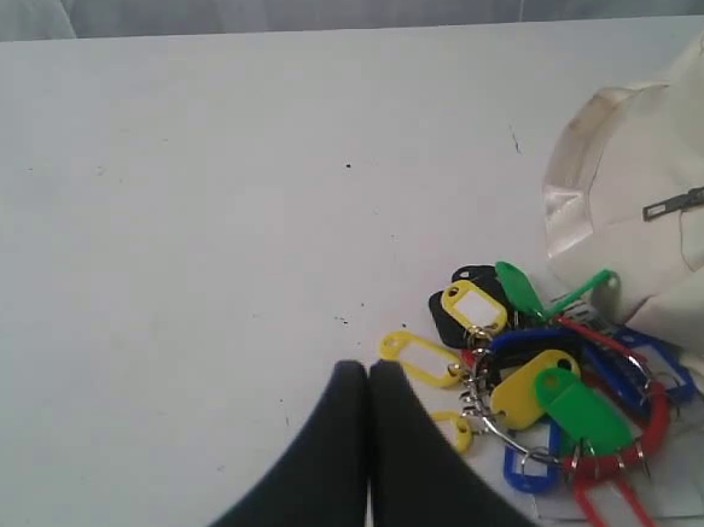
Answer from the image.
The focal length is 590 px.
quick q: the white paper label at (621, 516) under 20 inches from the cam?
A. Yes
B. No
A
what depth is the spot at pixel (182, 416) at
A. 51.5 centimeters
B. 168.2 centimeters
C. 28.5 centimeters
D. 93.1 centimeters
C
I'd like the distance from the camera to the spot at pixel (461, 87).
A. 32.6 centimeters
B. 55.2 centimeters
B
